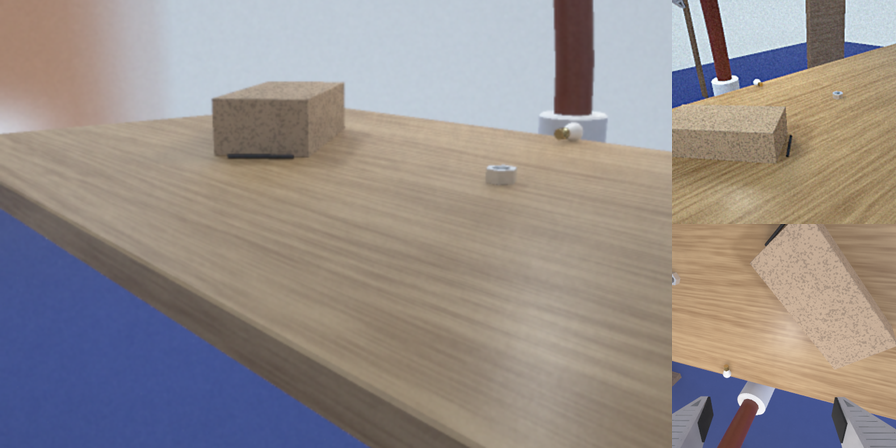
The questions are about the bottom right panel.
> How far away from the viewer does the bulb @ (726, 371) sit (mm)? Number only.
531
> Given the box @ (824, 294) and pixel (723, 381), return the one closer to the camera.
box @ (824, 294)
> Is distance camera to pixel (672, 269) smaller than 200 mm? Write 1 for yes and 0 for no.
0
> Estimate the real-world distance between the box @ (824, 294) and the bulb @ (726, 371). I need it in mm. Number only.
358
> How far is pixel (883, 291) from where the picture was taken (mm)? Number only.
334
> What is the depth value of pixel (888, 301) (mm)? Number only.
340
